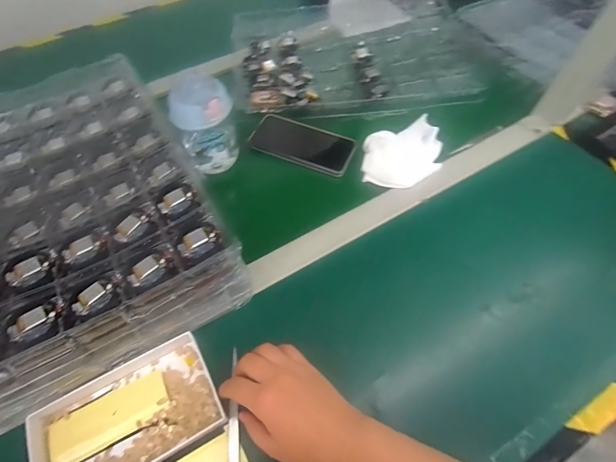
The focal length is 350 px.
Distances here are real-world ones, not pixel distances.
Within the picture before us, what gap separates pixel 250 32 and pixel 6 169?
530mm

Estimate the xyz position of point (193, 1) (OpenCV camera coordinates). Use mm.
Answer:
(-317, -627, 932)

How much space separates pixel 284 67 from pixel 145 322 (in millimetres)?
541

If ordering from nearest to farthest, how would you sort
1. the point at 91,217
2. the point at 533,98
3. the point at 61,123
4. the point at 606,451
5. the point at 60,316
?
1. the point at 60,316
2. the point at 91,217
3. the point at 61,123
4. the point at 533,98
5. the point at 606,451

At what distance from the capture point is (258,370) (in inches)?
13.04

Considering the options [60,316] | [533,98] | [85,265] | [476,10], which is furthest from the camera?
[476,10]

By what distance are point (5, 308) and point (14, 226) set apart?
4.70 inches

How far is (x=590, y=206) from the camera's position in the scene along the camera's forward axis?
0.531m

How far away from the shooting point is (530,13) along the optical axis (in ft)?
2.449

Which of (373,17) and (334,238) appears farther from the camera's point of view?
(373,17)

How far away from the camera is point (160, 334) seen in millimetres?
354

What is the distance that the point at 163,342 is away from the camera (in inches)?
14.27

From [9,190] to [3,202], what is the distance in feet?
0.064

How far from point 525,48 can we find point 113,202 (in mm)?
756

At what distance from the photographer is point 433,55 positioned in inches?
27.07

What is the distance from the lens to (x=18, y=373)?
287 millimetres

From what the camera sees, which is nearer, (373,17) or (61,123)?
(61,123)

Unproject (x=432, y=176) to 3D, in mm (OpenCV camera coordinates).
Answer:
(181, -80, 537)

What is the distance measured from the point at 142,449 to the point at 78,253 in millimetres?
213

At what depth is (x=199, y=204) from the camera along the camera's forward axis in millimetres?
393

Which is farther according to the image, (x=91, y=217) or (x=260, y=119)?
(x=260, y=119)

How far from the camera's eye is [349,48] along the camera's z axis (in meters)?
0.712

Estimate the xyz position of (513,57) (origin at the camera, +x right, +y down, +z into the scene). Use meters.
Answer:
(0.369, -0.315, 0.675)
